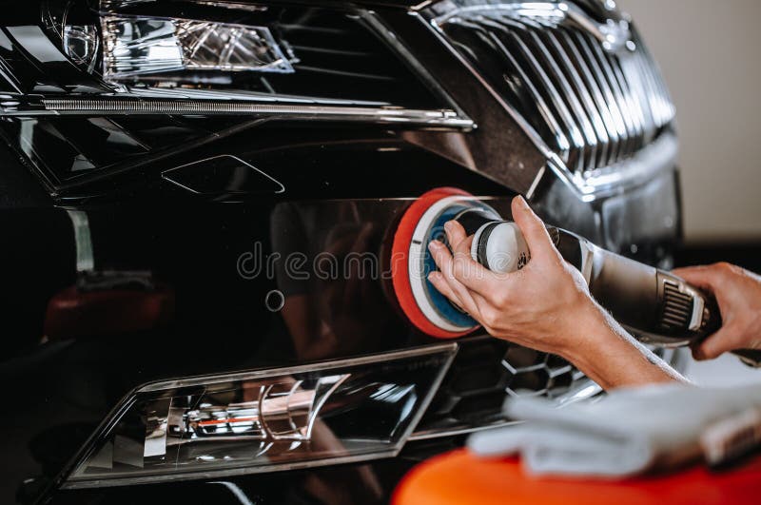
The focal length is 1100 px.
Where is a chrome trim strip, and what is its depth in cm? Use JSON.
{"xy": [240, 109], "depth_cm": 106.0}
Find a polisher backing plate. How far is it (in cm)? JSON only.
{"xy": [423, 263], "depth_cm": 111.4}
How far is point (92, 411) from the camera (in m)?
1.020
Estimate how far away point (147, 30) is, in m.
1.065
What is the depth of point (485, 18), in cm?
129.7
